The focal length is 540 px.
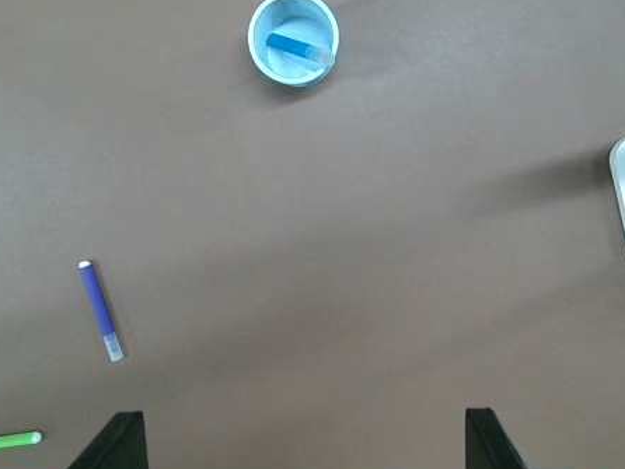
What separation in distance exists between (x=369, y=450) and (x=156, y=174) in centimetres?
44.5

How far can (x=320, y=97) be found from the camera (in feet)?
2.091

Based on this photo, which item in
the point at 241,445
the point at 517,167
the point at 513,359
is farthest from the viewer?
the point at 241,445

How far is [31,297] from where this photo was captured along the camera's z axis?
70.7 cm

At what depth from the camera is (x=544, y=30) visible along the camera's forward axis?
0.604 metres

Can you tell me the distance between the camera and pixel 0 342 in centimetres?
72.1

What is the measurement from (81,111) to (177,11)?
6.52 inches

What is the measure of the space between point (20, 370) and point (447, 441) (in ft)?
1.851

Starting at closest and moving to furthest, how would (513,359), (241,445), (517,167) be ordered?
(517,167), (513,359), (241,445)

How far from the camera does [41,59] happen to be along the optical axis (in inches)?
25.74

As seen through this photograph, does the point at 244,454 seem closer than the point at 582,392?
No

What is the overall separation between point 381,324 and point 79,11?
520 mm

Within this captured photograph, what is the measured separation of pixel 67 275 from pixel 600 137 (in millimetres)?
673

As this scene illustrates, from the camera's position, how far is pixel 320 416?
707 mm

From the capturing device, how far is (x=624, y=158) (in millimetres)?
607

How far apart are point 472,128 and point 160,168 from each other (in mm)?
378

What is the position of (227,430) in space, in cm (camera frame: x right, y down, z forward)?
(-11.0, 25.6, 72.0)

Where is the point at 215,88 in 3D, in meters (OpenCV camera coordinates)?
(-0.115, -0.173, 0.645)

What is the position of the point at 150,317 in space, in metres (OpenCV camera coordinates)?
(-0.204, 0.104, 0.700)

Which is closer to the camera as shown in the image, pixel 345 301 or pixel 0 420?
pixel 345 301

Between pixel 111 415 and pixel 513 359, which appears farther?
pixel 111 415

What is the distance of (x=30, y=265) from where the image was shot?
2.295 feet

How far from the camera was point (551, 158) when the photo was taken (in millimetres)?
628
